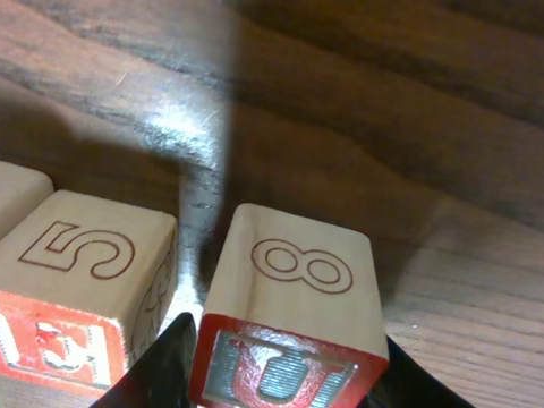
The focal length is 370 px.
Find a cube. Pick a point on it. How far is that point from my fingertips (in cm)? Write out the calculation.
Where the fingertips would meet: at (256, 337), depth ≈ 9.5 cm
Cube: at (291, 351), depth ≈ 6.1 cm
Forward = object depth - fingertip depth = 6.1 - 9.5 = -3.4 cm
Right of the fingertips ≈ 0.6 cm
Down from the fingertips ≈ -1.0 cm
Total distance = sqrt(forward^2 + right^2 + down^2) = sqrt((-3.4)^2 + 0.6^2 + (-1.0)^2) = 3.6 cm
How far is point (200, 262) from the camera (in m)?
0.093
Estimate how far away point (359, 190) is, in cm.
7.5
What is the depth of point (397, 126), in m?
0.067
